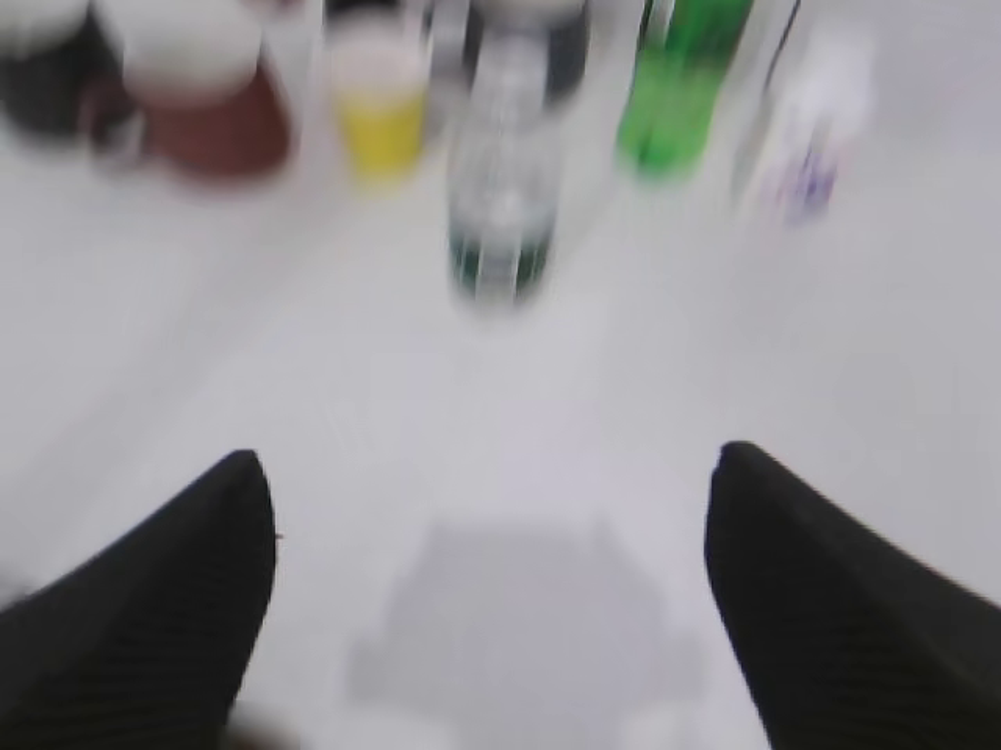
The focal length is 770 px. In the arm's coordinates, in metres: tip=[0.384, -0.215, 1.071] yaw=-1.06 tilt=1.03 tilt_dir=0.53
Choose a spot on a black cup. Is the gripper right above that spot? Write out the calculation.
Black cup: pixel (50, 61)
Spot straight below the gripper: (504, 734)
Gap right in the image ≈ -0.246 m
Gap up in the image ≈ 0.334 m
Image right, in the arm's axes = (cos(yaw), sin(yaw)) = (cos(-1.06), sin(-1.06)) = (0.489, -0.872)
Image up, in the arm's axes = (-sin(yaw), cos(yaw)) = (0.872, 0.489)
Move = gap right × image right + gap up × image up = -0.246 × (0.489, -0.872) + 0.334 × (0.872, 0.489) = (0.171, 0.378) m
Goal = tip + move = (0.384, -0.215) + (0.171, 0.378) = (0.555, 0.163) m
Length of the move = √(0.171² + 0.378²) = 0.415 m
Lined up (within 0.02 m)? 0.415 ≥ 0.02, so no
